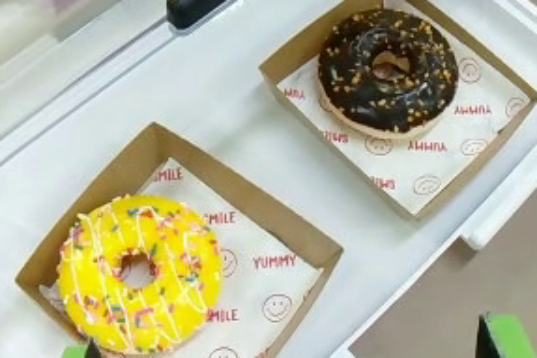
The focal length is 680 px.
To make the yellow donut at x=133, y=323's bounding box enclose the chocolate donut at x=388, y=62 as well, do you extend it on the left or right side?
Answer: Right.
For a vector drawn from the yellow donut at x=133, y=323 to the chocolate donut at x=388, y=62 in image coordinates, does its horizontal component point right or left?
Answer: Right.
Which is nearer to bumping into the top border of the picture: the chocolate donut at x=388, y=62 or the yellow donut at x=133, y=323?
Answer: The chocolate donut.
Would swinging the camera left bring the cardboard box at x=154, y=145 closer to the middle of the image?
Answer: Yes.
